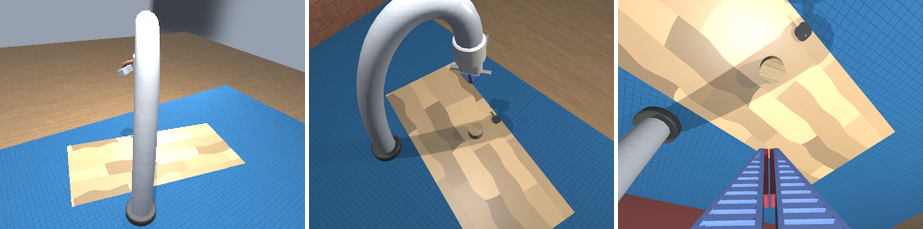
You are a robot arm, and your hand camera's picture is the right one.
To be in line with the key, the fingertips should slide 58 mm to the right.
The TCP must translate sideways to align with the cylinder, by 8 mm to the right.
In the gripper frame, the vertical correction needed to align with the key is 57 mm up.
From where the picture was taken, the key is about 265 mm away.
The approach depth from the fingertips to the cylinder is about 215 mm.
